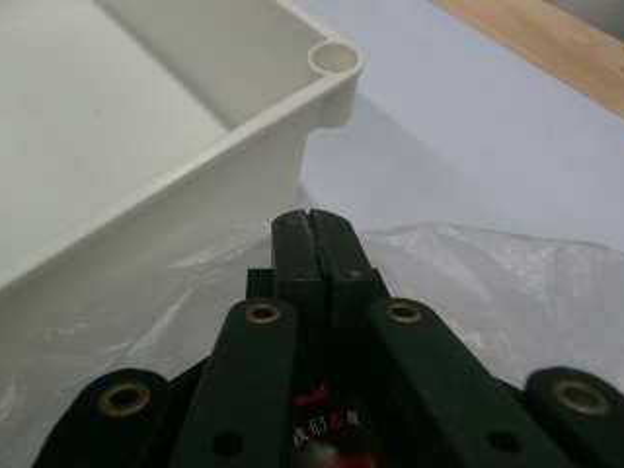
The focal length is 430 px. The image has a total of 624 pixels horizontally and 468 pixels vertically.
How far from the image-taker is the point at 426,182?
218 millimetres

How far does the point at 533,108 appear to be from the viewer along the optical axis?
249mm

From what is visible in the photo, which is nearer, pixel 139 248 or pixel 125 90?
pixel 139 248

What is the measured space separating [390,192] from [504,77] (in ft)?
0.383

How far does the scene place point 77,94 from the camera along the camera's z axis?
0.789 ft

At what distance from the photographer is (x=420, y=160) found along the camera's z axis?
224 mm

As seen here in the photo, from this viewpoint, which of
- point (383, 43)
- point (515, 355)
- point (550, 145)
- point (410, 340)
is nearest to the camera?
point (410, 340)

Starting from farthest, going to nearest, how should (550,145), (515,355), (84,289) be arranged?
(550,145), (515,355), (84,289)

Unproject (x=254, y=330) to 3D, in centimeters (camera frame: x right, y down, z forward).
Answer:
(-0.9, 1.5, 6.7)

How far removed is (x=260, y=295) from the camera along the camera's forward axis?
84mm

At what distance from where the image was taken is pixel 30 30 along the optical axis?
0.268 metres

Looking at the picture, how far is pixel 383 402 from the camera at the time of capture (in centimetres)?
7.0

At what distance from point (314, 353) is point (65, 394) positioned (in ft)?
0.421

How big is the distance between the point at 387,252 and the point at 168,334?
9.8cm

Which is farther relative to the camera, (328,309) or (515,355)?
(515,355)

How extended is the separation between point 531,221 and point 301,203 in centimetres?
11.0

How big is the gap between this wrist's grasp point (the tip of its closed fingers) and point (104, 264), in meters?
0.065

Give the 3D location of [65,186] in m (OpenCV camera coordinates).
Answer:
(-0.126, -0.024, 0.207)

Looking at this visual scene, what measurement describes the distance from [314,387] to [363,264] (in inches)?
0.99

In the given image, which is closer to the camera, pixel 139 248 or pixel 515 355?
pixel 139 248

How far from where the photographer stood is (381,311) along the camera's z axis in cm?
7.5

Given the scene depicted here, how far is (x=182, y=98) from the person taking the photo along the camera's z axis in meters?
0.241

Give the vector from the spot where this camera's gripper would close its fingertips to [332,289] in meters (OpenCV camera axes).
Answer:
(0.002, 0.004, -0.036)

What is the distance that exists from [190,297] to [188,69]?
0.467 feet

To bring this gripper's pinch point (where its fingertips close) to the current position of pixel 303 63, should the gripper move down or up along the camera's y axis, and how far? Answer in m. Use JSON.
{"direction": "up", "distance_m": 0.072}

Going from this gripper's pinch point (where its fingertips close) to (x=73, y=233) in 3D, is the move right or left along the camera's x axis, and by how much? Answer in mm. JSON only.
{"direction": "left", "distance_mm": 63}

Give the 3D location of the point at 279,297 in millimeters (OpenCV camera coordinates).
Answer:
(-6, 12, 78)
